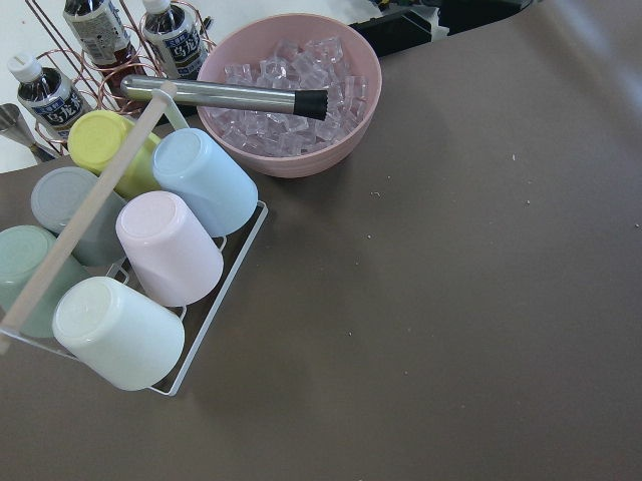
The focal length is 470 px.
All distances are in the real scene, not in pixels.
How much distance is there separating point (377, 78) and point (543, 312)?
29.5 cm

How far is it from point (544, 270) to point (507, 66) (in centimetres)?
27.8

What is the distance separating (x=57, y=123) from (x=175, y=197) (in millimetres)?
302

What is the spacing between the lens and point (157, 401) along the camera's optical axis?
0.47 metres

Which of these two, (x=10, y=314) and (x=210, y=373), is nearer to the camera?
(x=10, y=314)

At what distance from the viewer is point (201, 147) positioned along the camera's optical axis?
0.38 metres

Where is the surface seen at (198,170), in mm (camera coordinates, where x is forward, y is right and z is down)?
(382, -101, -59)

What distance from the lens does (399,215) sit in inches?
20.73

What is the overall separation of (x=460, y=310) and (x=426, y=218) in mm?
109

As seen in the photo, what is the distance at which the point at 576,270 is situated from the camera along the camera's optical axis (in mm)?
485

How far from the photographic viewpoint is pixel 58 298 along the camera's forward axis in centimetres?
38.0

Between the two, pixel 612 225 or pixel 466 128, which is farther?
pixel 466 128

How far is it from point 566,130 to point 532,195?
102mm

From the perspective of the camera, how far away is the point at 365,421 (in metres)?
0.44

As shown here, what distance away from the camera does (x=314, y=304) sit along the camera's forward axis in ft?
1.62

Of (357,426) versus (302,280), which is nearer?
(357,426)

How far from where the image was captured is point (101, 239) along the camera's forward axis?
41.0 cm

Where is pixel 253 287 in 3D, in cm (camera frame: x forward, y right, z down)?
(50.6, -7.4, 4.8)

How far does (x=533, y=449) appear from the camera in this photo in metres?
0.42

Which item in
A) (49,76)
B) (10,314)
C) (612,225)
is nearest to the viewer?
(10,314)

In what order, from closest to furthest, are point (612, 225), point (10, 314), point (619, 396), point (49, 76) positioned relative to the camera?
point (10, 314), point (619, 396), point (612, 225), point (49, 76)

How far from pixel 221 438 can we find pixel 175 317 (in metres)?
0.13

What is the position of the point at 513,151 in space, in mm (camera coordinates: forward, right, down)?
(547, 225, -107)
